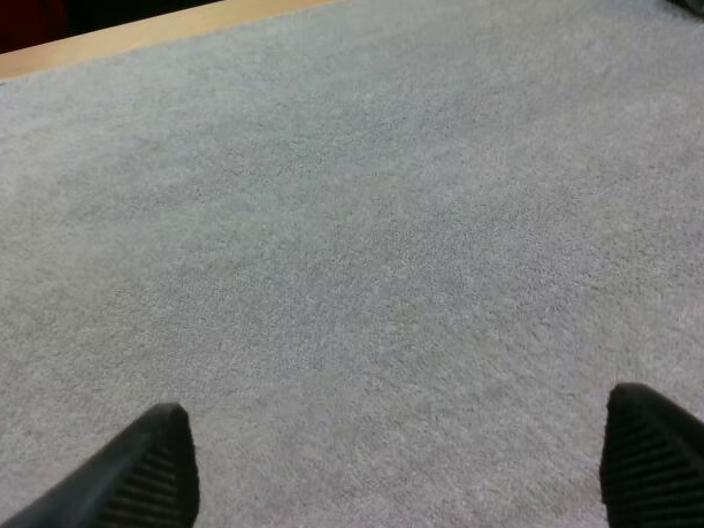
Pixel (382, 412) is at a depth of 36.0cm.
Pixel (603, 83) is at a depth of 52.1cm.
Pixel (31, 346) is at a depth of 41.8cm.
